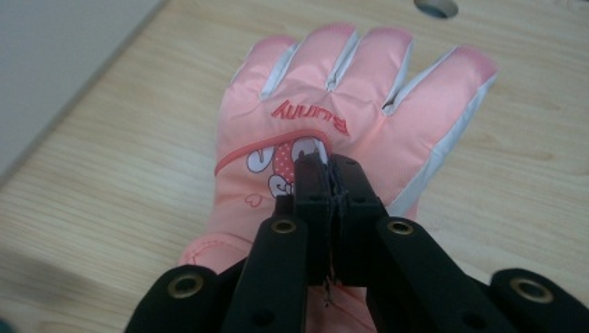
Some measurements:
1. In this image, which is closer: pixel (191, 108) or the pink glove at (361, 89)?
the pink glove at (361, 89)
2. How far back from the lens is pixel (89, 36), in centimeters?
25.6 cm
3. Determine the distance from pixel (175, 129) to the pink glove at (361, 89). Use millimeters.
148 mm
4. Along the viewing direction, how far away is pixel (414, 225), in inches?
2.9 in
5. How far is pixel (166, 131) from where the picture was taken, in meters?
0.228 m
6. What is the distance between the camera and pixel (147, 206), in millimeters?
200 mm
